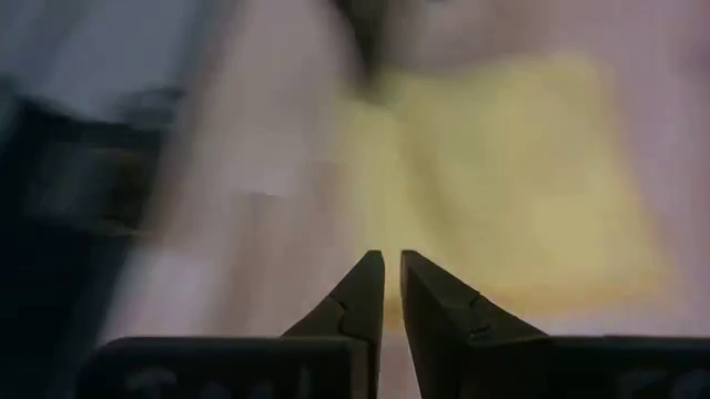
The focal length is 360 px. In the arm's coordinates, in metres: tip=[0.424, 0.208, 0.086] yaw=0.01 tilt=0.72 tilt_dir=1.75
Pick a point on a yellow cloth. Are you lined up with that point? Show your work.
Yellow cloth: at (492, 187)
Going straight down, the gripper lands at: (400, 294)
Gap right in the image ≈ 0.056 m
Gap up in the image ≈ 0.060 m
Image right, in the arm's axes = (cos(yaw), sin(yaw)) = (cos(0.01), sin(0.01)) = (1.000, 0.010)
Image up, in the arm's axes = (-sin(yaw), cos(yaw)) = (-0.010, 1.000)
Move = gap right × image right + gap up × image up = 0.056 × (1.000, 0.010) + 0.060 × (-0.010, 1.000) = (0.055, 0.061) m
New position = tip + move = (0.424, 0.208) + (0.055, 0.061) = (0.479, 0.269) m
Distance to move = √(0.055² + 0.061²) = 0.082 m
Lined up (within 0.02 m)? 0.082 ≥ 0.02, so no
